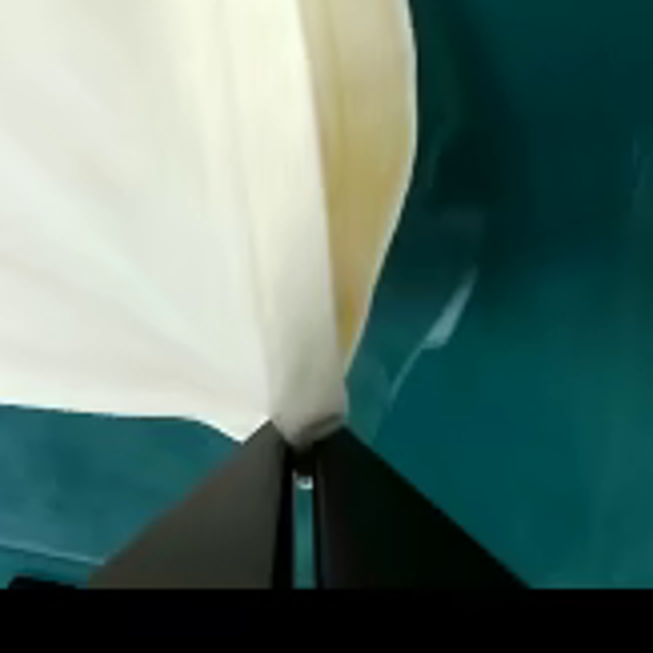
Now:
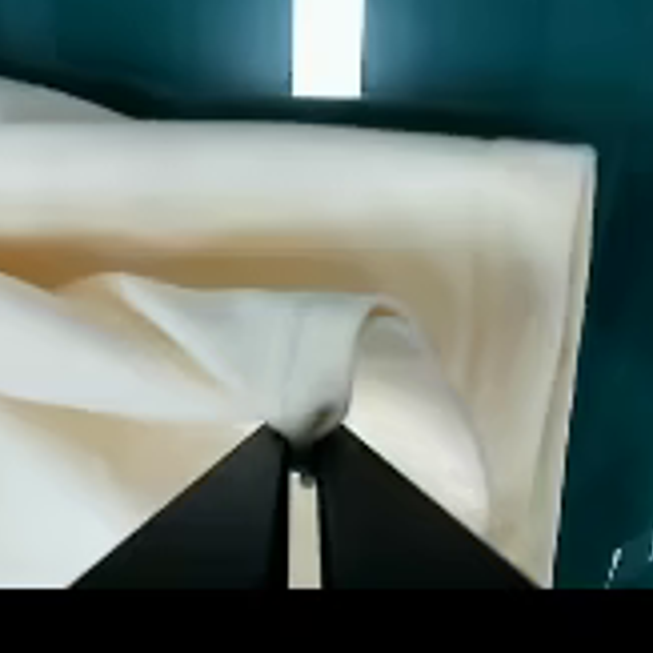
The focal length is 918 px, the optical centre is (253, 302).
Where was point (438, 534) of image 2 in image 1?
on the gripper
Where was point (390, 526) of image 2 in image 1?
on the gripper
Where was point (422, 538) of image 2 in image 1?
on the gripper
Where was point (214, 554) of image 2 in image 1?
on the gripper
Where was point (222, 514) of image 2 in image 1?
on the gripper
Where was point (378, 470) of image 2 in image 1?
on the gripper
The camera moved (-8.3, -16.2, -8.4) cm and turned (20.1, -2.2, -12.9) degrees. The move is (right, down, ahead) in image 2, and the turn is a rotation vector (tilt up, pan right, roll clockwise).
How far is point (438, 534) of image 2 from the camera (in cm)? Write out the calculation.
In image 1: it moves with the camera, so can't triangulate
Depth ≈ 11.8 cm
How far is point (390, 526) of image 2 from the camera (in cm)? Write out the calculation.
In image 1: it moves with the camera, so can't triangulate
Depth ≈ 12.1 cm
